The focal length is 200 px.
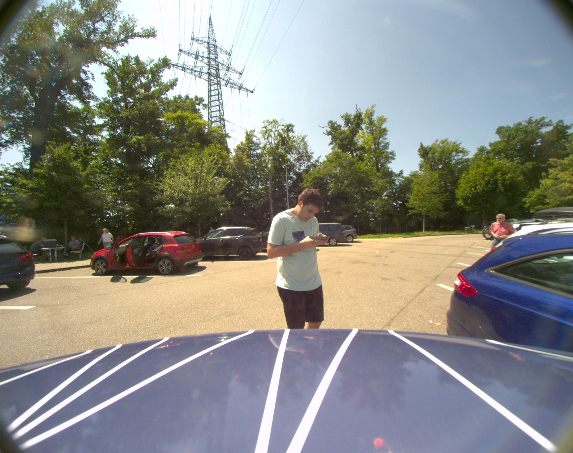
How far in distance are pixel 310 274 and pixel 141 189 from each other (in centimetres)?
2495

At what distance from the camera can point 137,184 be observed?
20153mm

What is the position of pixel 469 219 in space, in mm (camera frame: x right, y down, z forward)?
(34757, -1721, 38465)

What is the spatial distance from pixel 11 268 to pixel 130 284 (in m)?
2.53

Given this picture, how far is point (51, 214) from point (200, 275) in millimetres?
11608

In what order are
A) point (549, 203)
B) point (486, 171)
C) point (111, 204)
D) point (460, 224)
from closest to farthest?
point (549, 203) < point (111, 204) < point (486, 171) < point (460, 224)

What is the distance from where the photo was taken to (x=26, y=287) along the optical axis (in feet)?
18.8

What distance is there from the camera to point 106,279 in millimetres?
7110

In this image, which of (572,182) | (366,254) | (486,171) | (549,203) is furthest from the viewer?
(486,171)

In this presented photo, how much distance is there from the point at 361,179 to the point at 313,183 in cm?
653

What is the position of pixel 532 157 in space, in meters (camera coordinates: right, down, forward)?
(56.01, -16.29, 45.94)

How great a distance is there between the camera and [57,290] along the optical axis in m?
6.00

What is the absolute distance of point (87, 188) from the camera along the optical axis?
12033mm

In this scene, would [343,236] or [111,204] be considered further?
[111,204]

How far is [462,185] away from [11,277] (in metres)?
38.4

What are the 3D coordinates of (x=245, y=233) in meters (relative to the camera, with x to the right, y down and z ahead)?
(-2.01, 0.24, 9.68)

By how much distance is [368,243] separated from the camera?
16776 mm

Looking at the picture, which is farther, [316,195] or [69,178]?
[316,195]

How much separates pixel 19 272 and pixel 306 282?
8.05 meters

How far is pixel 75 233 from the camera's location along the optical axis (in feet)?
56.9

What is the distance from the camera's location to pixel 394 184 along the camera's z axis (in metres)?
37.6

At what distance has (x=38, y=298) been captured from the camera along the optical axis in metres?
5.29

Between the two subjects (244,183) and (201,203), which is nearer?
(201,203)
